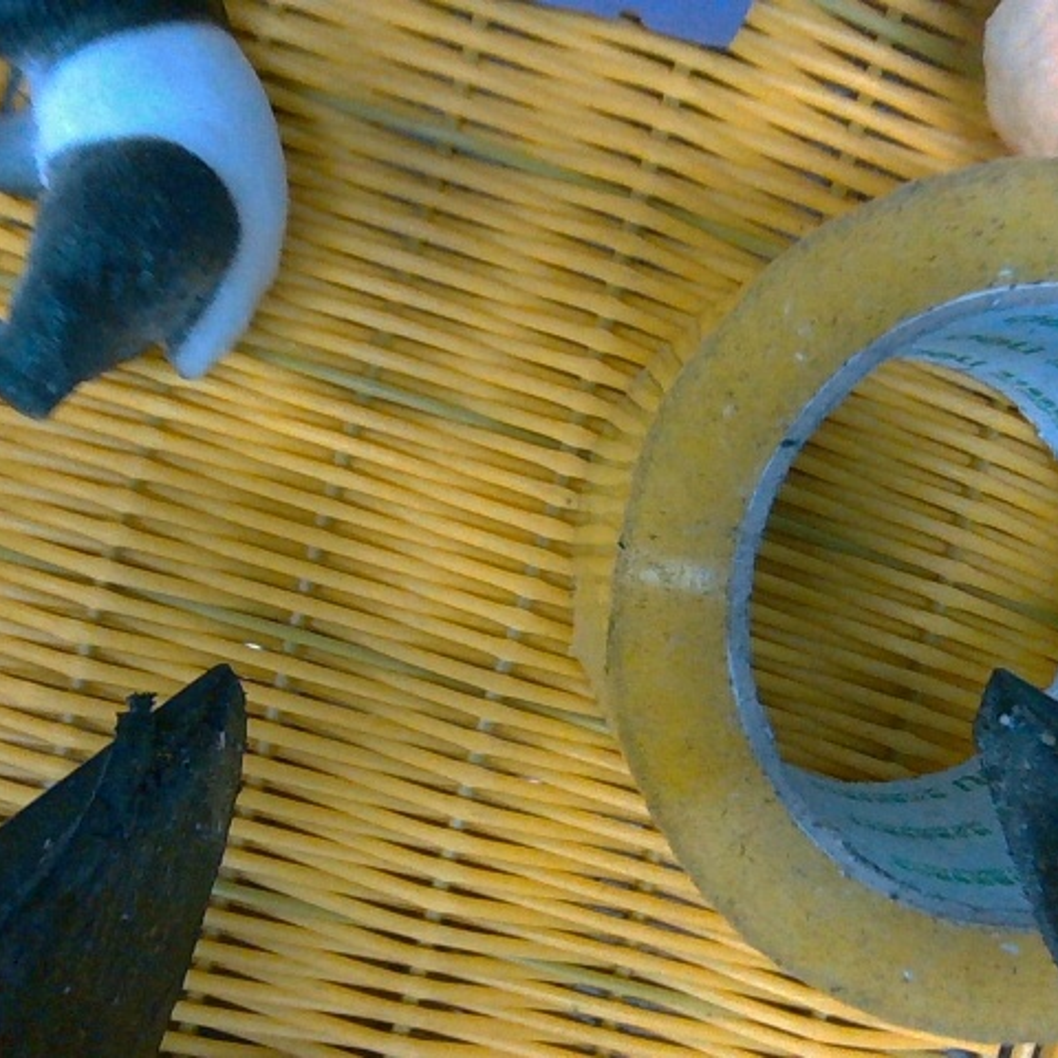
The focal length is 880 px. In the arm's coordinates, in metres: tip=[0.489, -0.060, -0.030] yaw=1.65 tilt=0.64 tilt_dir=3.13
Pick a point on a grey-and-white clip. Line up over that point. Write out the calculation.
Grey-and-white clip: at (128, 197)
Going straight down, the gripper lands at: (606, 699)
Offset right in the image ≈ -0.060 m
Offset up in the image ≈ 0.060 m
Image right, in the arm's axes = (cos(yaw), sin(yaw)) = (cos(1.65), sin(1.65)) = (-0.079, 0.997)
Image up, in the arm's axes = (-sin(yaw), cos(yaw)) = (-0.997, -0.079)
Move = offset right × image right + offset up × image up = -0.060 × (-0.079, 0.997) + 0.060 × (-0.997, -0.079) = (-0.055, -0.065) m
New position = tip + move = (0.489, -0.060) + (-0.055, -0.065) = (0.434, -0.125) m
Length of the move = √((-0.055)² + (-0.065)²) = 0.085 m
Lined up already (within 0.02 m)? 0.085 ≥ 0.02, so no
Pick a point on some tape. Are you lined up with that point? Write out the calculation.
Tape: at (699, 662)
Going straight down, the gripper lands at: (606, 699)
Offset right in the image ≈ 0.011 m
Offset up in the image ≈ 0.005 m
Image right, in the arm's axes = (cos(yaw), sin(yaw)) = (cos(1.65), sin(1.65)) = (-0.079, 0.997)
Image up, in the arm's axes = (-sin(yaw), cos(yaw)) = (-0.997, -0.079)
Move = offset right × image right + offset up × image up = 0.011 × (-0.079, 0.997) + 0.005 × (-0.997, -0.079) = (-0.006, 0.011) m
New position = tip + move = (0.489, -0.060) + (-0.006, 0.011) = (0.483, -0.049) m
Length of the move = √((-0.006)² + 0.011²) = 0.013 m
Lined up (within 0.02 m)? 0.013 < 0.02, so yes
